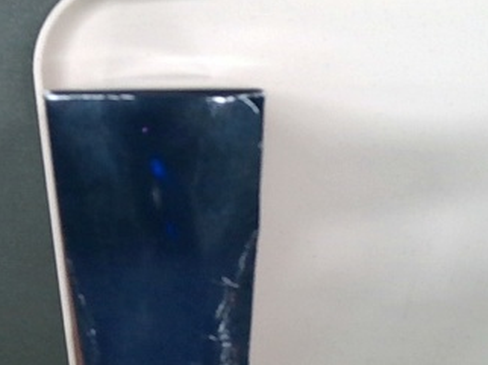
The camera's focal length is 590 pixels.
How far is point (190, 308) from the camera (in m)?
0.156
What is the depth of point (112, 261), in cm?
15.7
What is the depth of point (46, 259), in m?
0.217
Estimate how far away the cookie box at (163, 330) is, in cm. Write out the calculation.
True size: about 5.0 cm
Edge pixels: (71, 330), (249, 330)
Size in the image = 249 - 71 = 178 px
Distance from the camera = focal length * true size / size in the image = 590 * 5.0 / 178 = 16.6 cm
